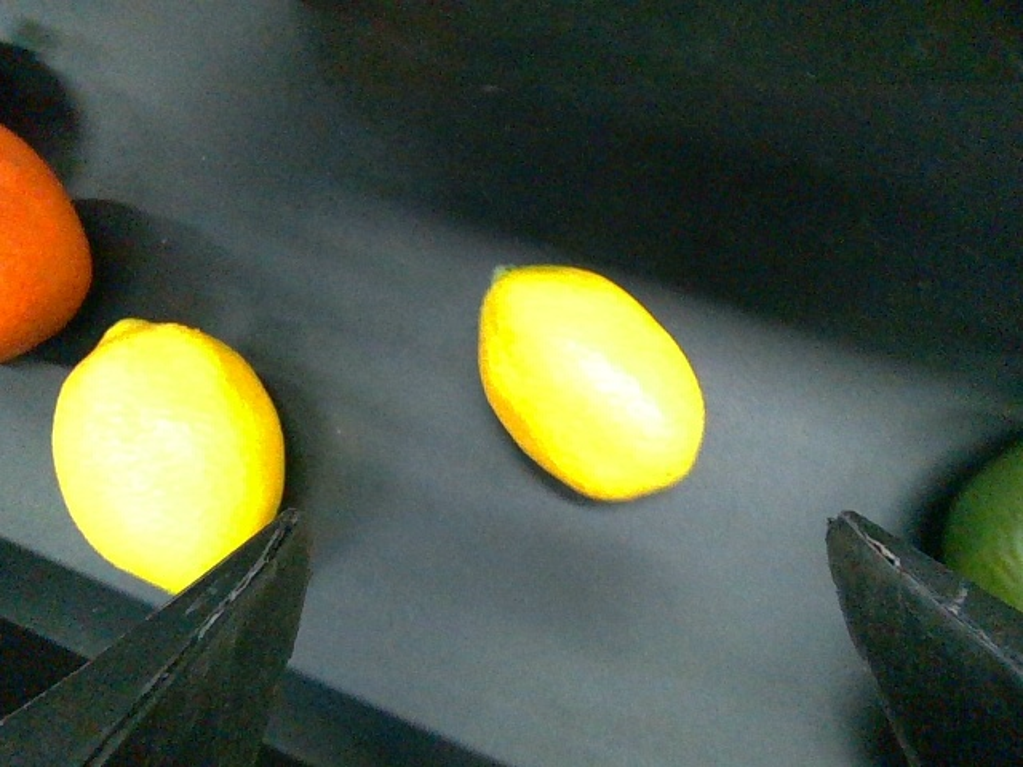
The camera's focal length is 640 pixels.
Operator: Could a parallel gripper set to 2.6 cm close around the lemon? Return a boolean.
Robot: False
Operator: how long the lemon is?
Robot: ~8.5 cm.
Operator: Tell me how far into the scene the shelf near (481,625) sits, measured from the camera.
Robot: ~23.1 cm.
Operator: Guess how far the lemon is from the lens.
Robot: ~18.7 cm.
